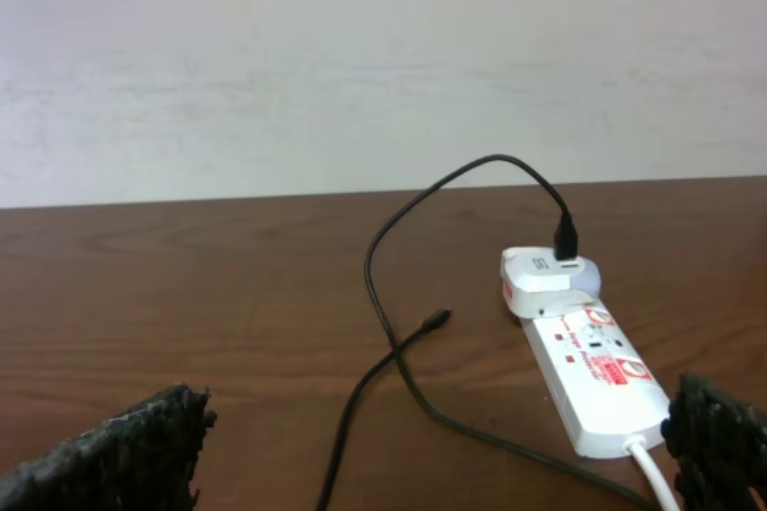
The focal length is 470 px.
Left or right: which way must the jaws travel to line up with the socket at (592, 367)? Answer in a sentence. Answer: To reach the socket at (592, 367), the hand has to go right.
What is the distance between the camera and the socket at (592, 367)? Answer in a sentence. Answer: From the lens, the socket at (592, 367) is about 0.306 m away.
